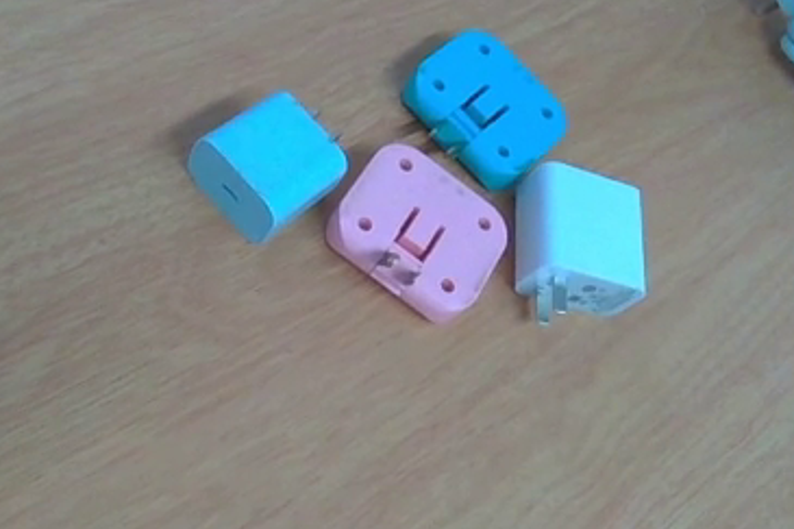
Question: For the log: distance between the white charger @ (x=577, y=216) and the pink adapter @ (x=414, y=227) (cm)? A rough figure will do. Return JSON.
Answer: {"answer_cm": 7}

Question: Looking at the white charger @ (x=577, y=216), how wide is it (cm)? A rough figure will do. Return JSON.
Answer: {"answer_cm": 5}

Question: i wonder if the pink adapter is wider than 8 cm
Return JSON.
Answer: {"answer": false}

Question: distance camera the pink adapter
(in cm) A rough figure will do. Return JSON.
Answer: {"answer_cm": 33}

